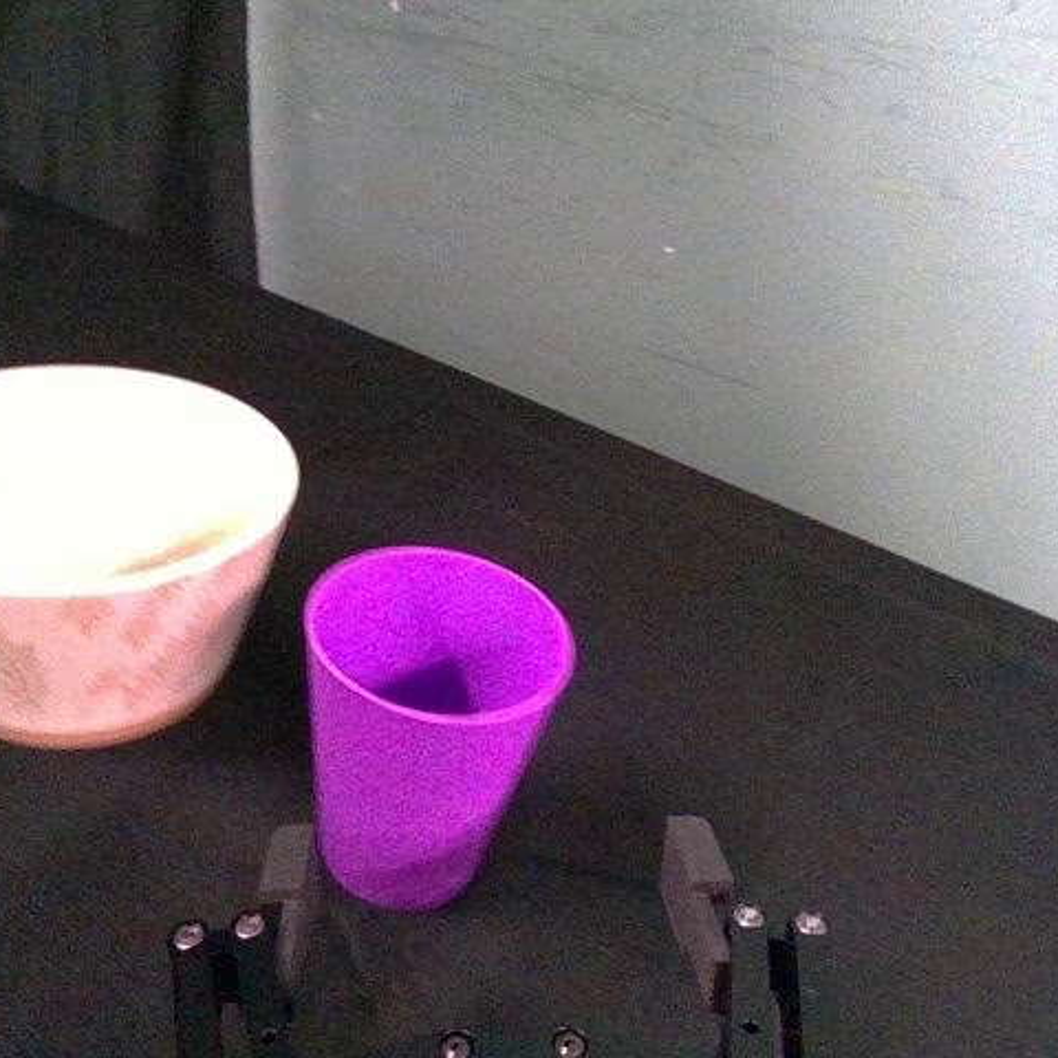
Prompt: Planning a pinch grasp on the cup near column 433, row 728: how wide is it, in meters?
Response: 0.055

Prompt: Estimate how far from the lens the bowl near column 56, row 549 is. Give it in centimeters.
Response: 32.0

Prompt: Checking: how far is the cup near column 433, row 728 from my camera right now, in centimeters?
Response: 18.2

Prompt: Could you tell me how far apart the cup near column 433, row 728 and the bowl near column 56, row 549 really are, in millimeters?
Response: 199

